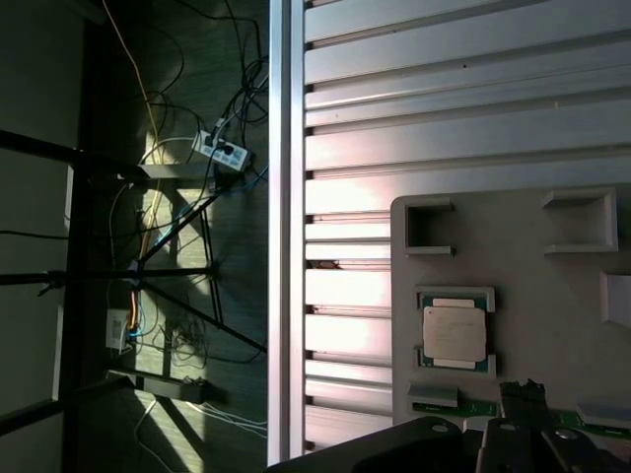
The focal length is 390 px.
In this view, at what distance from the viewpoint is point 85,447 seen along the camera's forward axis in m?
1.608

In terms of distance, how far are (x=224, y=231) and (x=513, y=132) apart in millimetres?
1282

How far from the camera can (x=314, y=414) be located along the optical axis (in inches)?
14.67

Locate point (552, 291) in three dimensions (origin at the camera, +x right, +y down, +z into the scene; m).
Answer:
(0.182, 0.038, 0.299)

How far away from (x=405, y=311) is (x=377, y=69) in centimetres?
21.4

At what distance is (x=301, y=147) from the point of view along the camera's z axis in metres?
0.384

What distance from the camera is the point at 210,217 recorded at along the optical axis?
1.495 m

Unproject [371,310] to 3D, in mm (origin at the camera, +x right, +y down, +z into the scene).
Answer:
(50, 63, 362)

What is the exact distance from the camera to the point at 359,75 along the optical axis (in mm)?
355

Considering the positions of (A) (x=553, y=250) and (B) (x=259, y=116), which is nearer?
(A) (x=553, y=250)

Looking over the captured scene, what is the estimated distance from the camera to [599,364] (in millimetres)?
291

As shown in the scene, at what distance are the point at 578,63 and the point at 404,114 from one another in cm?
14.0

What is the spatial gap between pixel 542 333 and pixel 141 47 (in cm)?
182.3

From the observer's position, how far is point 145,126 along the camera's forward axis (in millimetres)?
1638

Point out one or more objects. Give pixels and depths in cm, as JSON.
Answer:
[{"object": "cpu", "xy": [455, 334], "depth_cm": 30.1}]

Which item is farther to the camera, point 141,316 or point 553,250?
point 141,316

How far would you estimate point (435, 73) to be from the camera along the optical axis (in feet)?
1.081
